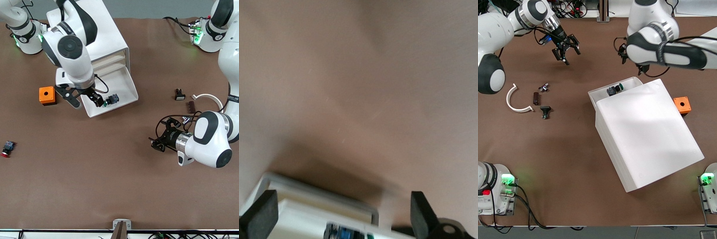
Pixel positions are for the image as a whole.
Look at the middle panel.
Find out if the point at (243, 9) is farther than 0.32 meters from the camera
Return a boolean. -> False
Is the point at (298, 114) or is the point at (450, 210) the farther one from the camera? -> The point at (450, 210).
Estimate depth: the point at (378, 120). -> 0.277 meters.
what is distance of the point at (430, 219) to the camera -> 0.118 meters.
In this picture, how far from the camera is the point at (328, 118)? -> 0.290 meters.
